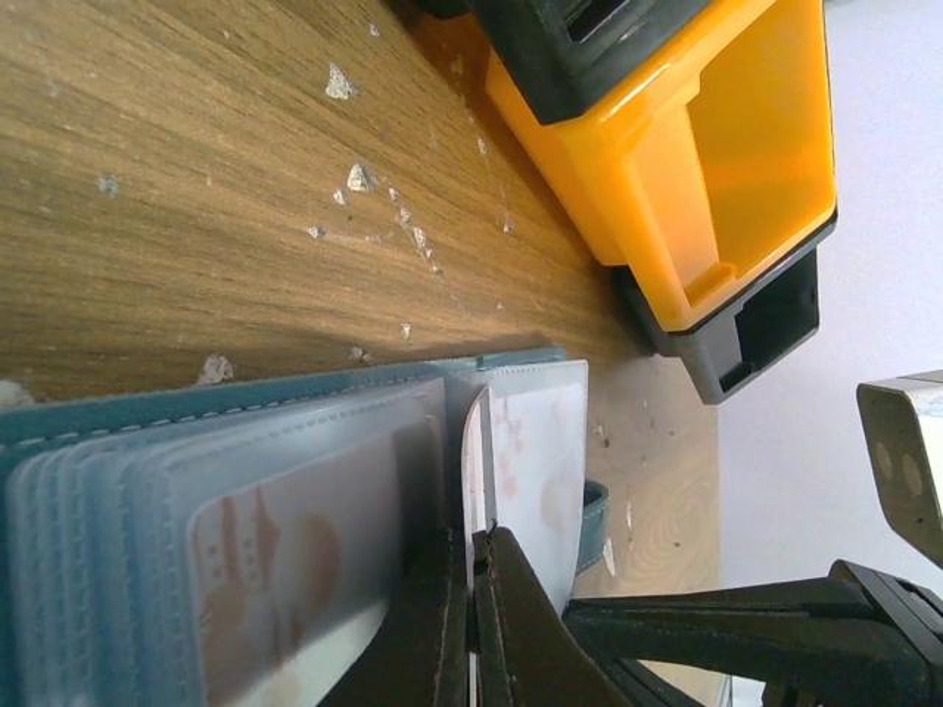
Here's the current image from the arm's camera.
So how far away from us is the orange bin at column 693, row 162 in this picture in metres? Round it.
=> 0.14 m
So how far away from us is the thin white card at column 472, row 457 in this picture in metres? Round it.
=> 0.11 m
Up or down in the image to point at the orange bin at column 693, row 162?
=> up
Relative to where the hand is now, is the orange bin at column 693, row 162 left or right?
=> right
